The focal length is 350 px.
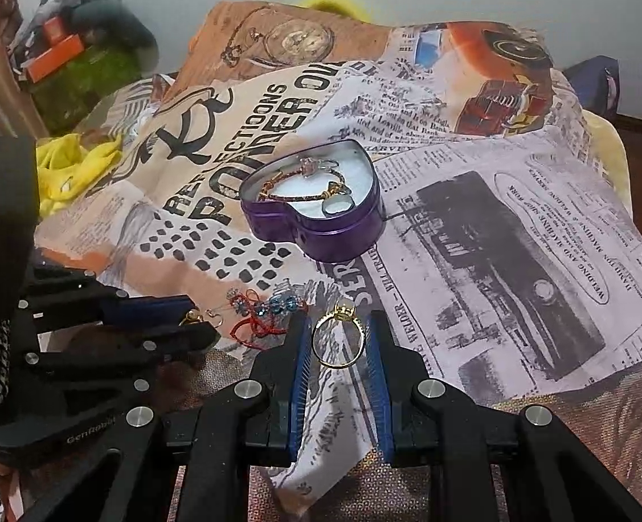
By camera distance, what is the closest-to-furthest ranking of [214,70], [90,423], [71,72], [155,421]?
[155,421] < [90,423] < [214,70] < [71,72]

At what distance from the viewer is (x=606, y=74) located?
828 millimetres

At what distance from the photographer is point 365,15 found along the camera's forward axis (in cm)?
114.3

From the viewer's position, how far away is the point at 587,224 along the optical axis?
7.80 inches

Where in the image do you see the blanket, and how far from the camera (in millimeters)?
(515, 229), 208 millimeters

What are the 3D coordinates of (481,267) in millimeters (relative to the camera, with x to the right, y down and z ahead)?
(94, 5, 194)

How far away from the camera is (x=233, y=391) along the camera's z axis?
0.077 metres

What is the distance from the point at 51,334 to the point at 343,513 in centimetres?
20.0

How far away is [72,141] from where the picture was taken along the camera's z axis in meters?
0.579

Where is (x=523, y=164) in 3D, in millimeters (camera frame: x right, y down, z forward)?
(170, -78, 252)

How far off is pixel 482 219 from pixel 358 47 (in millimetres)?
506

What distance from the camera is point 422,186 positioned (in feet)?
0.841

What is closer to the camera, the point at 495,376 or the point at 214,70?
the point at 495,376

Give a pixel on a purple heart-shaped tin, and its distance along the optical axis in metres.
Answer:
(338, 235), 0.207 metres

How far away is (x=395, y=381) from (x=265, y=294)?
0.140 metres

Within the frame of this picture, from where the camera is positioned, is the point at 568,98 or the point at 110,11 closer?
the point at 568,98

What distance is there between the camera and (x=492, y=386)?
14.5 cm

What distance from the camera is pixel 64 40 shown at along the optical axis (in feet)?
3.170

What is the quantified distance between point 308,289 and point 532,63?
1.934 ft
